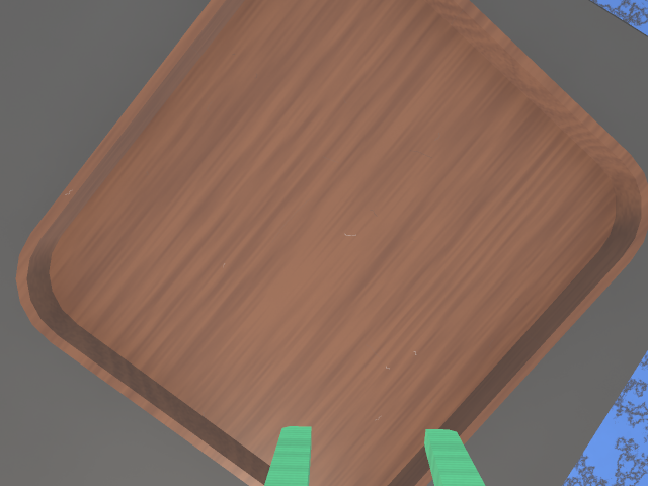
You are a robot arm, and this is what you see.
What depth does the camera see the tray located at <333, 233> at, in millimetres? Leave out the unit.
Answer:
209
What is the true 3D distance from the tray located at <333, 233> to the surface at <517, 229>, in millimetres? Leave out the unit.
Answer:
92
need distance the surface at <213, 100> to the surface at <128, 462>
Give it in millimetres. Leave out the unit.
Answer:
190
